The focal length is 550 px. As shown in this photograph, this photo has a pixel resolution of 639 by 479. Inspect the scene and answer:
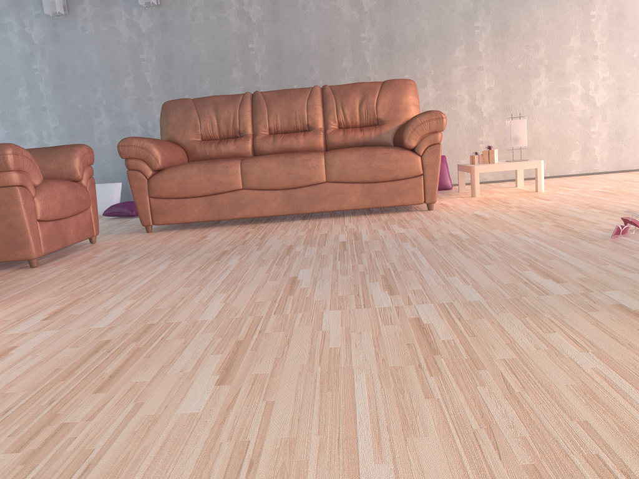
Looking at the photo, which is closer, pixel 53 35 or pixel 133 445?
pixel 133 445

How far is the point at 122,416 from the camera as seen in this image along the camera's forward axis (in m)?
1.06

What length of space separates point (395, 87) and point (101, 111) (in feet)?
9.56

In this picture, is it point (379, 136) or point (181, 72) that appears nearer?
point (379, 136)

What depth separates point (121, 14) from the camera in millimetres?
5214

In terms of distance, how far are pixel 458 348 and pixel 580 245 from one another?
124cm

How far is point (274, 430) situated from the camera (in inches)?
37.7

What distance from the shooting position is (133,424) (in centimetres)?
102

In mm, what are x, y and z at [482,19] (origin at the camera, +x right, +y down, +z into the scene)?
(1505, -2029, 5104)

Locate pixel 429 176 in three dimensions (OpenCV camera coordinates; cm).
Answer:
(72, -41, 363)

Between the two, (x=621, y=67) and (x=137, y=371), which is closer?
(x=137, y=371)

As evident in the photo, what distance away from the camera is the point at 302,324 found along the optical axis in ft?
4.99

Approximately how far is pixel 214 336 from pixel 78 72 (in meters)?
4.72

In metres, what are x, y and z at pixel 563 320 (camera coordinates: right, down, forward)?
(0.61, 0.20, 1.38)

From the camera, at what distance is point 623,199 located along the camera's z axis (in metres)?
3.42

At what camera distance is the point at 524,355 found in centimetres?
118

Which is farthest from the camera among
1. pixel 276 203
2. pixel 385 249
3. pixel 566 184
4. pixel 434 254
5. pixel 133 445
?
pixel 566 184

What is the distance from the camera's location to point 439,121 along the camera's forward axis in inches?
140

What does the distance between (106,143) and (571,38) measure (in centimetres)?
451

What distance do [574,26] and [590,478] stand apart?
5282 mm

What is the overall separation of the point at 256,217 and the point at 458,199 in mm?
1540

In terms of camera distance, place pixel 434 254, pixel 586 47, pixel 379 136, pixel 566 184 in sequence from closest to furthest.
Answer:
pixel 434 254
pixel 379 136
pixel 566 184
pixel 586 47

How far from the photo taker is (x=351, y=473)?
0.81 m
